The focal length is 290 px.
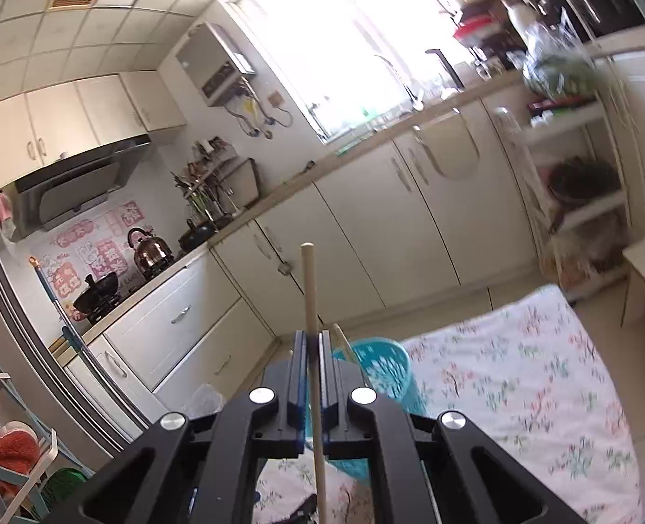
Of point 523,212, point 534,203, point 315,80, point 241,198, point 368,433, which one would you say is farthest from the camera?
point 241,198

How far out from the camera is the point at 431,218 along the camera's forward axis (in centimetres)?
102.6

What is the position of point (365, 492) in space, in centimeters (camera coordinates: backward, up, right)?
(-25.6, -27.4, 5.4)

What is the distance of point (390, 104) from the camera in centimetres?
135.8

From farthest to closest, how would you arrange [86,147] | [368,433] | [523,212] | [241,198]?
1. [241,198]
2. [86,147]
3. [523,212]
4. [368,433]

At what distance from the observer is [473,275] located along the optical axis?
1.065 meters

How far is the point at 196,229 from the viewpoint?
1582 millimetres

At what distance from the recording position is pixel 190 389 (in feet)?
3.742

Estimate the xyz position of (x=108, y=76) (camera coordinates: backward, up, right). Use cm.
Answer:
(-119.7, 127.3, -141.9)

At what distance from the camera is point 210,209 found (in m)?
1.850

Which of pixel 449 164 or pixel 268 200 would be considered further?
pixel 268 200

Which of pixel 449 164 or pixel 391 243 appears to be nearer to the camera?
pixel 449 164

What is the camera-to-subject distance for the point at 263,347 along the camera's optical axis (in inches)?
62.49

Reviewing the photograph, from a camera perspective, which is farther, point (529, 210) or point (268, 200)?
point (268, 200)

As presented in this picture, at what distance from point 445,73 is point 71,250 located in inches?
90.94

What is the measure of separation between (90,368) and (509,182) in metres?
1.489

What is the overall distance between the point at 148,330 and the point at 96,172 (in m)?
0.951

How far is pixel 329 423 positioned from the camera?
71 millimetres

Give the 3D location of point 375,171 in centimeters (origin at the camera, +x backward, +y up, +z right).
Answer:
(-102.3, 33.9, 19.9)

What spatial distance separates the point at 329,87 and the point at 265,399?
67.87 inches

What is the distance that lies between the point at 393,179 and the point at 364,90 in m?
0.745

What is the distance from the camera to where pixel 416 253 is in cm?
111.4

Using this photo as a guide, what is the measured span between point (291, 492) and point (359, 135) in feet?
5.145
